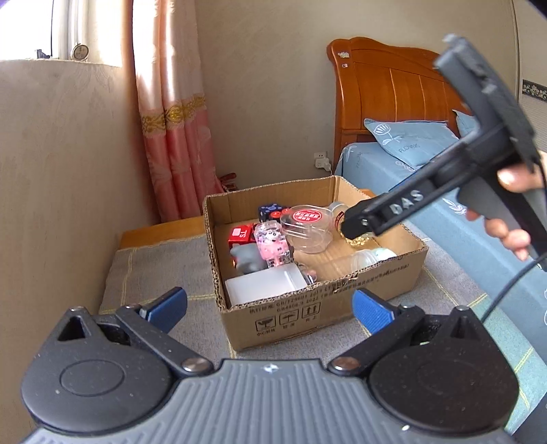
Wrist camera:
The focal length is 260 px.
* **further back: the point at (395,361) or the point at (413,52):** the point at (413,52)
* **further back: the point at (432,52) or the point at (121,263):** the point at (432,52)
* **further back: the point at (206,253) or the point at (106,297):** the point at (206,253)
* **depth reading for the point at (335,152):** 140.5 cm
